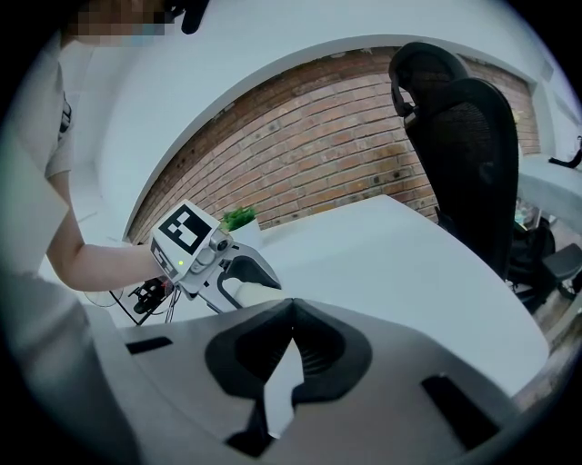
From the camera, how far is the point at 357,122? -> Approximately 499 mm
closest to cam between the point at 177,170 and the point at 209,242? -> The point at 209,242
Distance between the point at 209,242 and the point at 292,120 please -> Approximately 683 mm
